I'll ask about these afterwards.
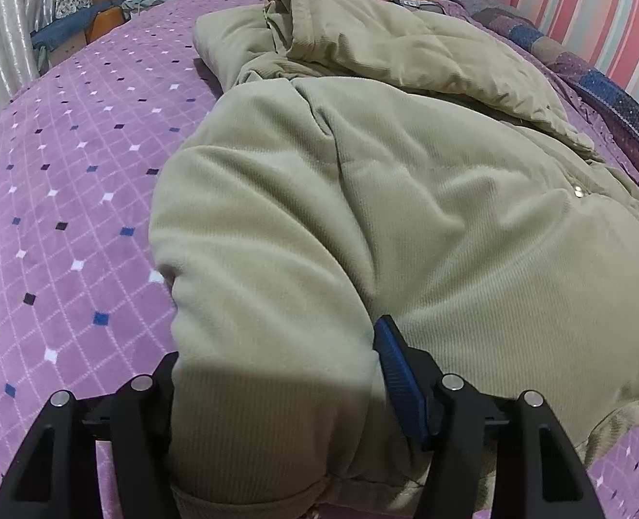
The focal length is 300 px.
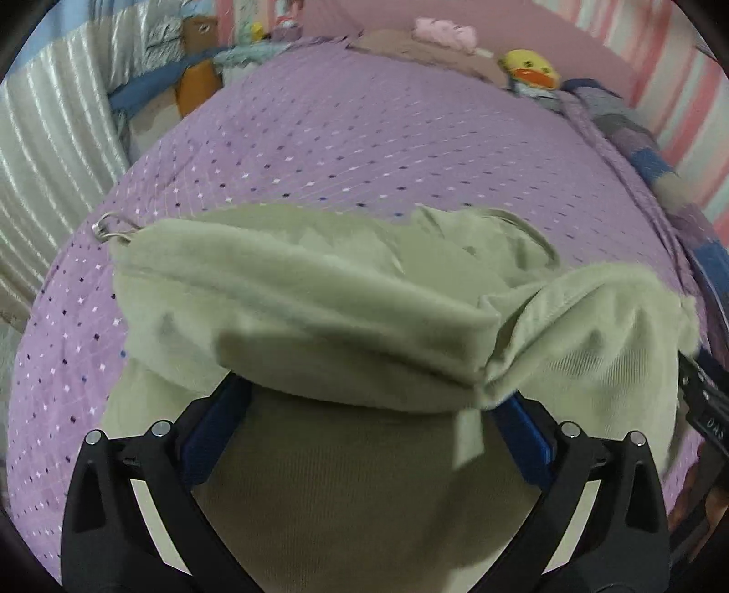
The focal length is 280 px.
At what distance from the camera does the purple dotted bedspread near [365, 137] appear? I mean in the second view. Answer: Looks like 0.427 meters.
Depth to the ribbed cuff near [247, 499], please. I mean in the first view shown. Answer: Somewhere near 0.056 meters.
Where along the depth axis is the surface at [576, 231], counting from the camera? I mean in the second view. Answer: Roughly 0.387 meters.
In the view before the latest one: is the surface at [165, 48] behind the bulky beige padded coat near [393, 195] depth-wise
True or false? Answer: True
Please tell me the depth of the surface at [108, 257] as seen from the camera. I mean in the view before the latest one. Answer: Roughly 0.123 meters from the viewpoint.
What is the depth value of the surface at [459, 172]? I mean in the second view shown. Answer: About 0.407 meters.
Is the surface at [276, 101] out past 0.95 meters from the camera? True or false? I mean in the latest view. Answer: False
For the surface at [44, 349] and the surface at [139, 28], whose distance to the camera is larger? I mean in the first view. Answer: The surface at [139, 28] is further away.
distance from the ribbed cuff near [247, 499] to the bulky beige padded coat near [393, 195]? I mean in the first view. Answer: I'd say 0.107 meters.
